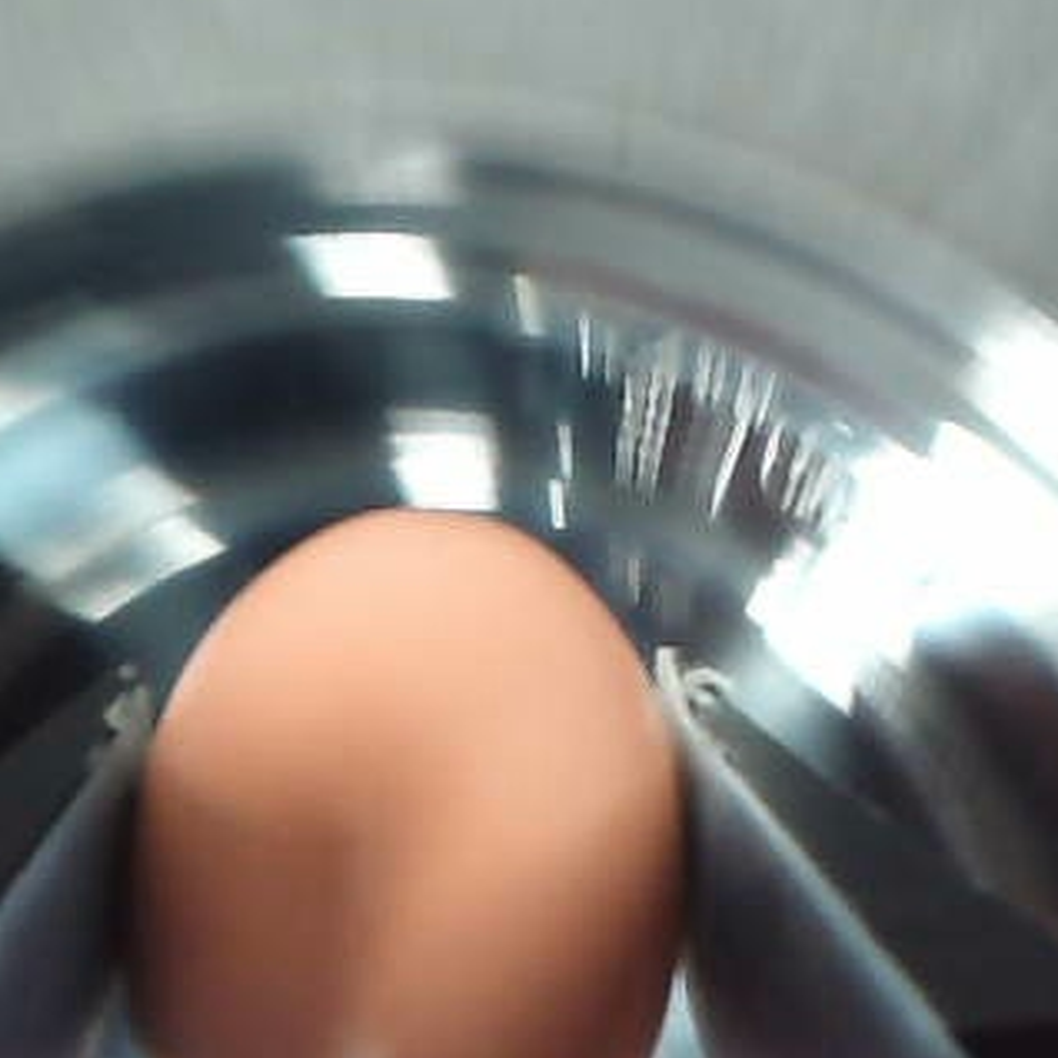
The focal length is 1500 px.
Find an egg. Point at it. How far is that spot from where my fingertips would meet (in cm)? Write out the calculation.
Where the fingertips would meet: at (421, 710), depth ≈ 13.4 cm
Egg: at (407, 866), depth ≈ 10.2 cm
Forward = object depth - fingertip depth = 10.2 - 13.4 = -3.2 cm
Right of the fingertips ≈ -0.1 cm
Down from the fingertips ≈ 0.4 cm
Total distance = sqrt(forward^2 + right^2 + down^2) = sqrt((-3.2)^2 + (-0.1)^2 + 0.4^2) = 3.2 cm
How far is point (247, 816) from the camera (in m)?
0.107
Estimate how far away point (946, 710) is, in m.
0.192
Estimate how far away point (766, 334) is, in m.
0.173
